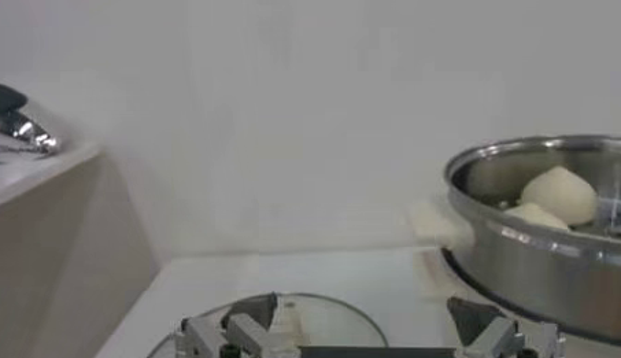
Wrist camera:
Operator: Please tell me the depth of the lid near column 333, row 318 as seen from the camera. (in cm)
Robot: 56.3 centimetres
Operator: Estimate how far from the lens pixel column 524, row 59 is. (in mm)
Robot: 619 millimetres
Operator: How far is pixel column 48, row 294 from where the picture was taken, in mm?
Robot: 827 millimetres
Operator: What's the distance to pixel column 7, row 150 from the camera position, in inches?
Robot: 25.4 inches
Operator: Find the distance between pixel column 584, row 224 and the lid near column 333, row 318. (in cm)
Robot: 30.9 centimetres
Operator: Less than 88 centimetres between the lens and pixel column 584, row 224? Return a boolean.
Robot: True
